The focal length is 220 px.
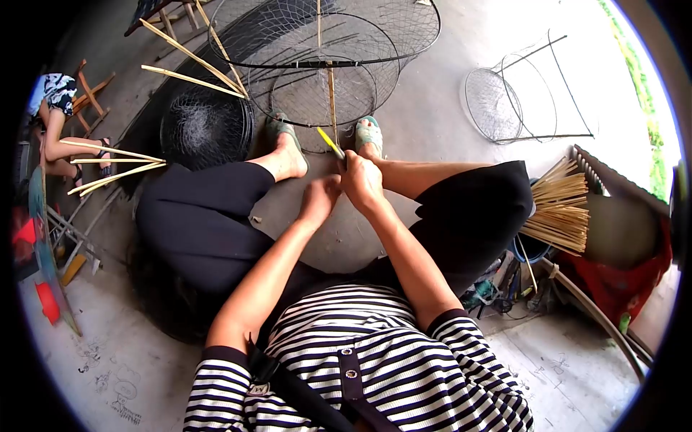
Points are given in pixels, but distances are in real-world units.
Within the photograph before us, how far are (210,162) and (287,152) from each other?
24.3 cm

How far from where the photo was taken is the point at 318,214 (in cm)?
37.9

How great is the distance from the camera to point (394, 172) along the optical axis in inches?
20.05

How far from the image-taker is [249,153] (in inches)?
23.91

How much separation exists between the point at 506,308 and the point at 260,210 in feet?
3.440

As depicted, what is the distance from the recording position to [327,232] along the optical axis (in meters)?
0.677

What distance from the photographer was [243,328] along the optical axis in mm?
269

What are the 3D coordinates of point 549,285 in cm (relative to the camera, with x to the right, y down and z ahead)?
(99.9, 34.6, 71.9)

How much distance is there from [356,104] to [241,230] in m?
0.498

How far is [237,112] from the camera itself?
511 mm

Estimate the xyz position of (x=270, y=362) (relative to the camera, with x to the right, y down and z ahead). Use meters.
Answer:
(-0.094, 0.179, 0.214)

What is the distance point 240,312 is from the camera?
273 mm

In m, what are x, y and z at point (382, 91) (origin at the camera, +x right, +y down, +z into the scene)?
(0.110, -0.395, 0.622)

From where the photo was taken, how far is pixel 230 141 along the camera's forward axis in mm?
524

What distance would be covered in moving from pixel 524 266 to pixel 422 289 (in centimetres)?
86.0

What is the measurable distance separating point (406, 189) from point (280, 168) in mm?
310

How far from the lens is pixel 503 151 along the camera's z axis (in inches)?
28.31
